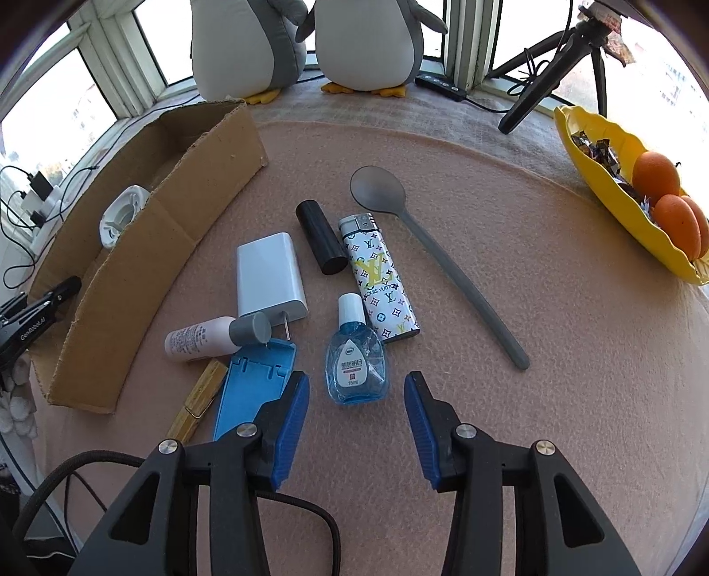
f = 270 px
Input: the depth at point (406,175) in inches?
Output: 7.4 inches
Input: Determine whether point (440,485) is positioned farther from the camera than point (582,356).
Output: nope
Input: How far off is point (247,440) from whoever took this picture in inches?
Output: 2.8 inches
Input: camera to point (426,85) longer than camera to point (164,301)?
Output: yep
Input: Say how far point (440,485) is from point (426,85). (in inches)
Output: 15.4 inches
